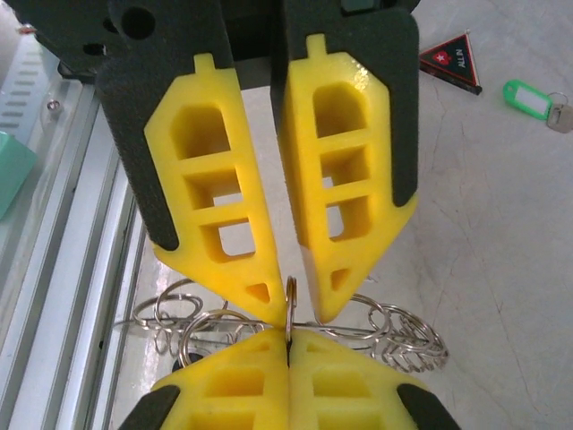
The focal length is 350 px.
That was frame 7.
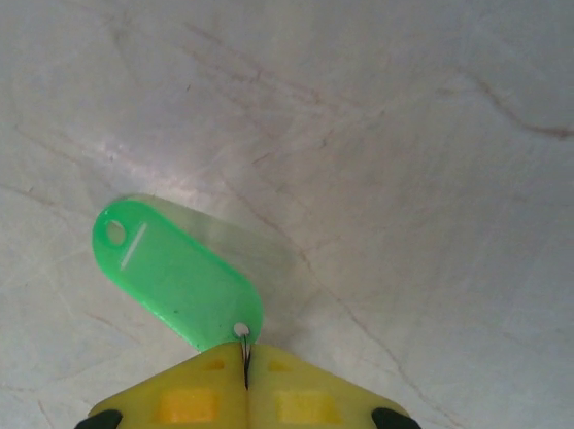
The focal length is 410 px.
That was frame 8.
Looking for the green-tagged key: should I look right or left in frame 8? Left.
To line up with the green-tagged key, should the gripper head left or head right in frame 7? Right.
